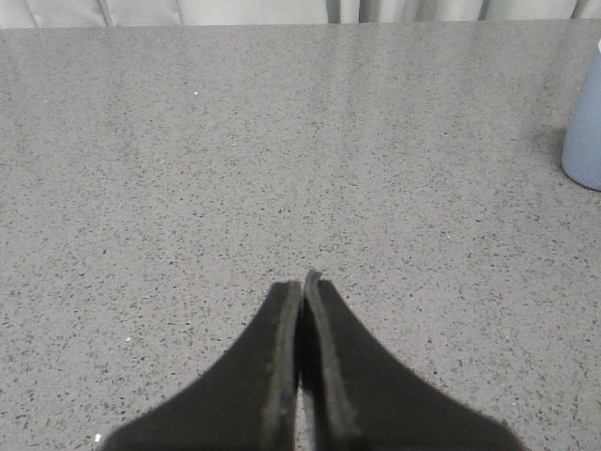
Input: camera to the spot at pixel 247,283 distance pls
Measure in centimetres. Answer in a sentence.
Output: In this image, the depth of the spot at pixel 247,283 is roughly 30.2 cm.
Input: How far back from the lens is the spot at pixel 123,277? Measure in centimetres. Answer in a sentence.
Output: Measured from the camera, the spot at pixel 123,277 is 30.3 cm away.
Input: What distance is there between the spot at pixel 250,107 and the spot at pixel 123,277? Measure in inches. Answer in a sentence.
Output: As the crow flies, the spot at pixel 250,107 to the spot at pixel 123,277 is 9.0 in.
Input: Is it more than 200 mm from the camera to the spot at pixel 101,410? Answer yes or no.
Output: yes
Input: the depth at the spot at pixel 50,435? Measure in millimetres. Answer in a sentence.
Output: The camera sees the spot at pixel 50,435 at a depth of 230 mm.
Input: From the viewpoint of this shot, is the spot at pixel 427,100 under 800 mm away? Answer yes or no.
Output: yes
